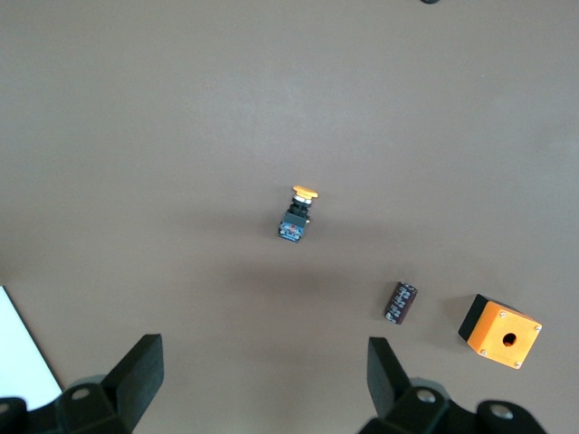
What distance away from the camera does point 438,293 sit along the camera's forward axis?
1.871 feet

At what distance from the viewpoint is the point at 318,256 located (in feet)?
1.832

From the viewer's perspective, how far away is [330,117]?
1.716 feet

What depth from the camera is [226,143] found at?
52.8cm

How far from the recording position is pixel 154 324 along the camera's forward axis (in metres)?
0.575

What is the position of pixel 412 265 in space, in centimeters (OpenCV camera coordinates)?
(19.3, 7.6, 56.2)

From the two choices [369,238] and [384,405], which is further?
[369,238]

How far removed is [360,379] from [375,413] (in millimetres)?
73

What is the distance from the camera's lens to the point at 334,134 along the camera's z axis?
1.730ft

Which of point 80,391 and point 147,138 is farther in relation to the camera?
point 147,138

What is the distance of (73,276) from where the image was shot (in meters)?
0.560

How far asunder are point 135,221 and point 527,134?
2.035 feet

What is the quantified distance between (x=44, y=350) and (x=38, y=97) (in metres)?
0.408

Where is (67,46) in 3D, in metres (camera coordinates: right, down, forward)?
(-0.326, -0.250, 0.503)

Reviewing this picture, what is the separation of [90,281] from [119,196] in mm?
150

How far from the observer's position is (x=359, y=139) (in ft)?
1.735

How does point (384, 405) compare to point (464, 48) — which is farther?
point (464, 48)

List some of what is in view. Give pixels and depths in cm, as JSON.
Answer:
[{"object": "small dark cylinder", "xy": [401, 302], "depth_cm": 54.5}, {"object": "orange-capped button", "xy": [297, 217], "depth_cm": 52.0}]
